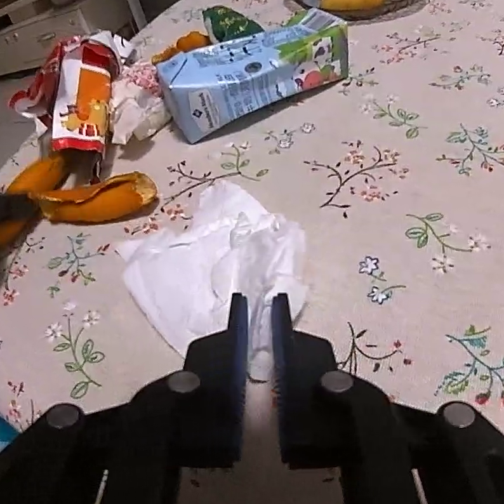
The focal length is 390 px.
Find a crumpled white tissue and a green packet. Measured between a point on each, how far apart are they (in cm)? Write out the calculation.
Crumpled white tissue: at (210, 262), depth ~ 16.3 cm
Green packet: at (229, 24), depth ~ 28.2 cm
Difference across the image ~ 16.8 cm
Depth difference = 28.2 - 16.3 = 11.9 cm
Straight-line distance = sqrt(difference across the image**2 + depth difference**2) = sqrt(16.8**2 + 11.9**2) = 20.6 cm
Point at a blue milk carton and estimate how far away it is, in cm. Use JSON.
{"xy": [254, 78], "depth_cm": 21.9}
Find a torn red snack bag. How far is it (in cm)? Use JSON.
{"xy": [83, 97], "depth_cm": 21.7}
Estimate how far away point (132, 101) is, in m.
0.229
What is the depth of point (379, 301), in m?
0.145
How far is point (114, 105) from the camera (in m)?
0.231
